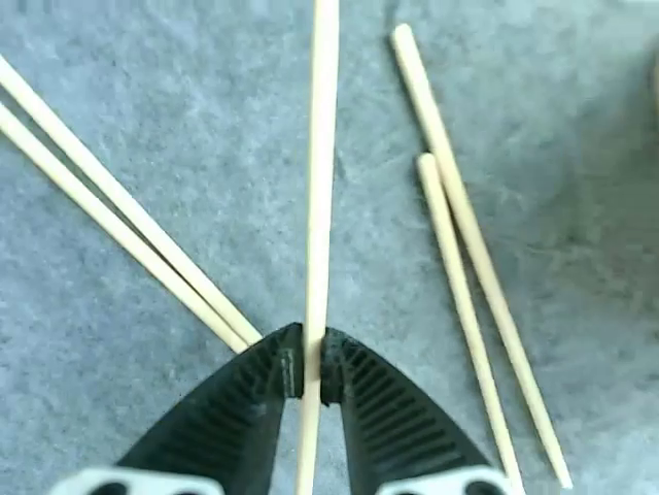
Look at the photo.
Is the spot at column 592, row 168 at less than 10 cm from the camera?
No
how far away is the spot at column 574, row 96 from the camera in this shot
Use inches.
Approximately 5.9 in
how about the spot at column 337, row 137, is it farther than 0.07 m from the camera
Yes
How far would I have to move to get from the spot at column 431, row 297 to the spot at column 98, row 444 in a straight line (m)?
Approximately 0.146 m
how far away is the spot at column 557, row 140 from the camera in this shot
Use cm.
Approximately 15.3 cm
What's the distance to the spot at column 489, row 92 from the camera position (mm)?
Approximately 147 mm
